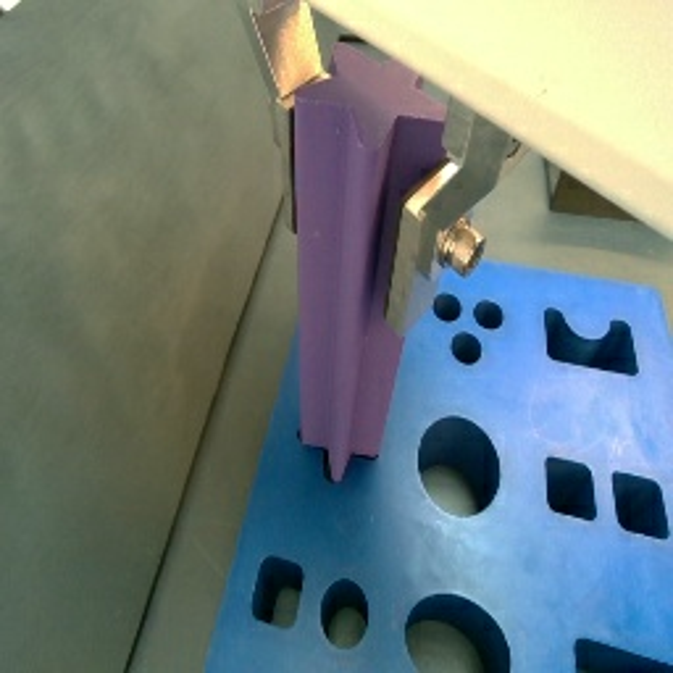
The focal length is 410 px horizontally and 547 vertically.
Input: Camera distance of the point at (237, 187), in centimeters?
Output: 35.1 cm from the camera.
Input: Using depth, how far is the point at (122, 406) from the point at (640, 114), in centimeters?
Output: roughly 25.4 cm
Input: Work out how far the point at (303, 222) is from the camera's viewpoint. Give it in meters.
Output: About 0.145 m from the camera.
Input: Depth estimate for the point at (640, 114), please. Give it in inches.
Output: Roughly 2.4 in from the viewpoint.
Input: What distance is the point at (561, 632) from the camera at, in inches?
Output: Maybe 6.9 in.
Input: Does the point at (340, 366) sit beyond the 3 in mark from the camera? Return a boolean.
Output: True
